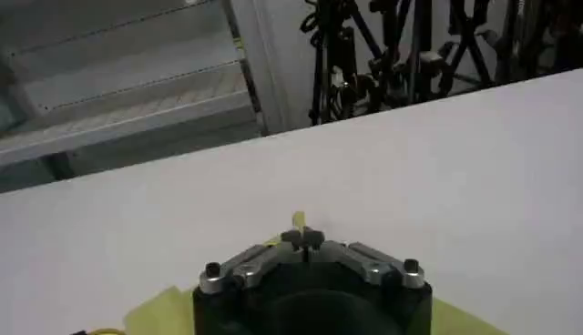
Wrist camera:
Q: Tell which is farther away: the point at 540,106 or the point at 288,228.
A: point at 540,106
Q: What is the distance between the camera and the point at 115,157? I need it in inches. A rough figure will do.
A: 46
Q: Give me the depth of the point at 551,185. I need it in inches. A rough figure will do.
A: 9
